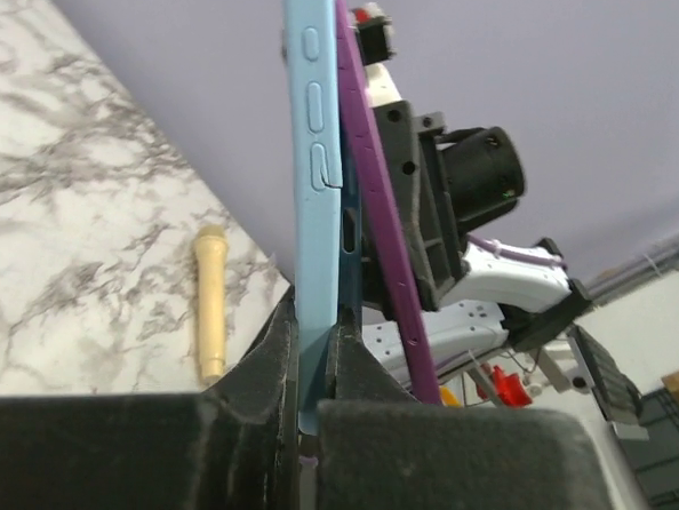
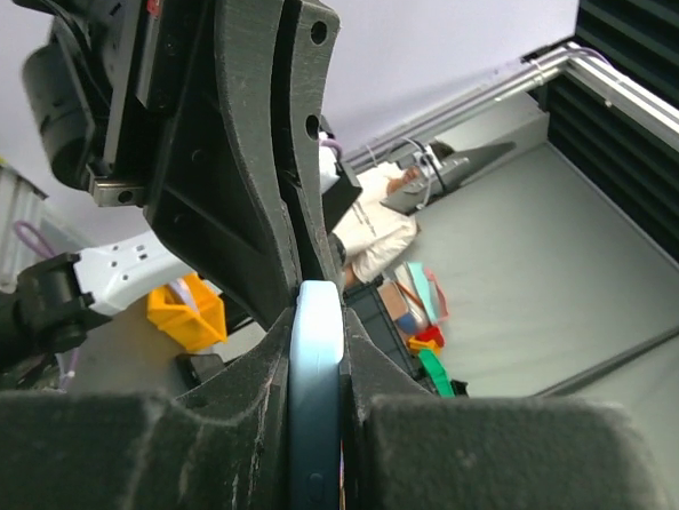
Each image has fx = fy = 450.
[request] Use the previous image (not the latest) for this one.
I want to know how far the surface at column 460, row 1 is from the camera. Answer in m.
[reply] The surface at column 460, row 1 sits about 0.632 m away.
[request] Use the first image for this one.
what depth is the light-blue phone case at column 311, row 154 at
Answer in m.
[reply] I'd say 0.111 m.
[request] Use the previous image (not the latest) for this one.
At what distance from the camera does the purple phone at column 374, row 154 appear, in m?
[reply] 0.117 m from the camera.
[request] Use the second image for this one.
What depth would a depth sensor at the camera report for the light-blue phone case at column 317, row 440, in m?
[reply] It's roughly 0.090 m from the lens.
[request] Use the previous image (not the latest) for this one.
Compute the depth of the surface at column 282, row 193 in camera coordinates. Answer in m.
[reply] Close to 0.803 m.
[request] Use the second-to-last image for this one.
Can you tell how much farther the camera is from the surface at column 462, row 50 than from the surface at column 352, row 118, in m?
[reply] Estimated 0.536 m.
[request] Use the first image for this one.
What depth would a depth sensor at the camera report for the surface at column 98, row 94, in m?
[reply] Roughly 0.671 m.
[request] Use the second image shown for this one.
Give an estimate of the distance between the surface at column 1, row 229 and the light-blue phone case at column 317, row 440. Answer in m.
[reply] I'd say 0.672 m.
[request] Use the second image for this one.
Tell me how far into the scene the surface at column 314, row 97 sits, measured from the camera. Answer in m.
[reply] The surface at column 314, row 97 sits about 0.165 m away.
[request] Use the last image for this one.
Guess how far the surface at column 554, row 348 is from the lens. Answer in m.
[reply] Approximately 2.365 m.
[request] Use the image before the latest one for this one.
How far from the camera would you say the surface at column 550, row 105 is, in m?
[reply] Approximately 0.665 m.
